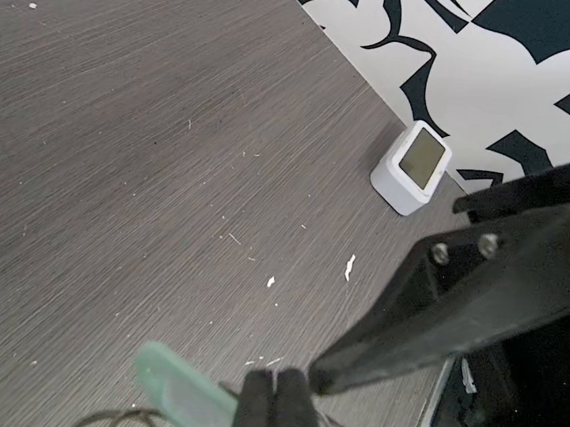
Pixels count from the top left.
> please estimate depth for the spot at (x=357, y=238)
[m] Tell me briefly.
The depth of the spot at (x=357, y=238) is 0.583 m.
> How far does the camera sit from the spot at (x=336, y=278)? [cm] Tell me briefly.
From the viewpoint of this photo, the spot at (x=336, y=278) is 54.2 cm away.
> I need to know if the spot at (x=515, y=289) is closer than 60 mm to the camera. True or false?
False
